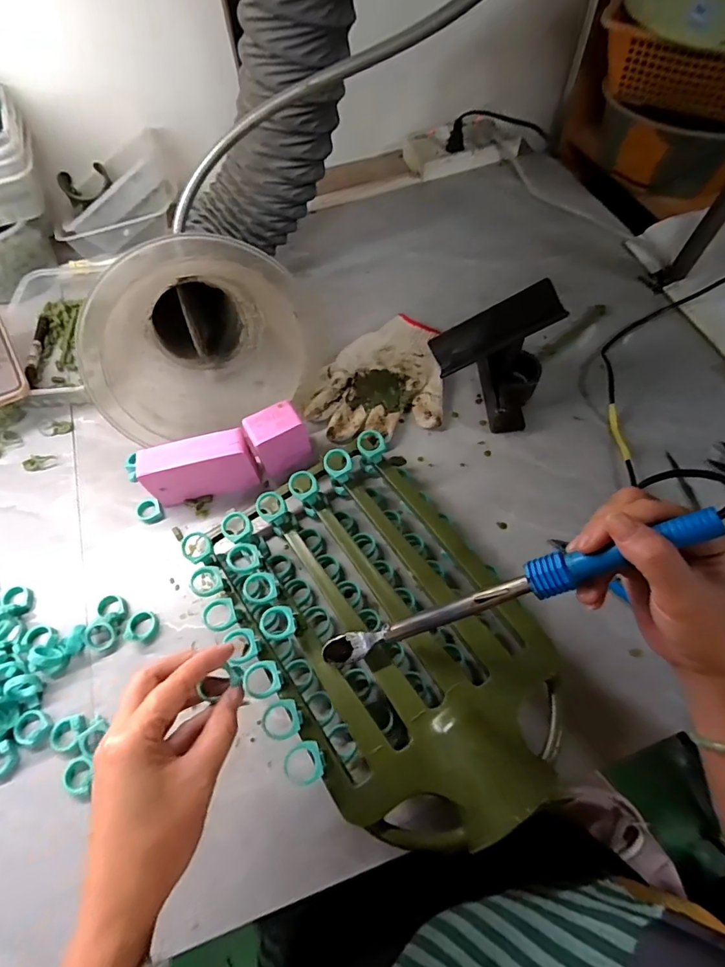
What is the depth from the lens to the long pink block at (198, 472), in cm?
49.6
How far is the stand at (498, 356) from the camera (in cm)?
51.9
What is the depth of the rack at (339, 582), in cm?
41.1
